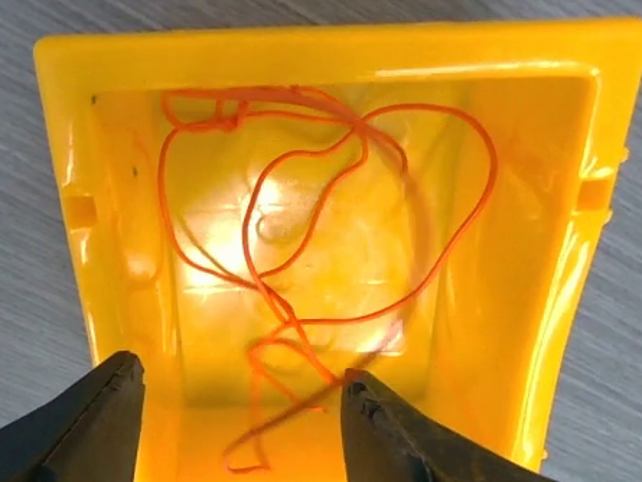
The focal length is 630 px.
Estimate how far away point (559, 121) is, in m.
0.13
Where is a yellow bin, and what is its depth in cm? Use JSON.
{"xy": [335, 61], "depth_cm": 12.0}
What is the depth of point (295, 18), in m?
0.19
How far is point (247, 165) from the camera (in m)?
0.21
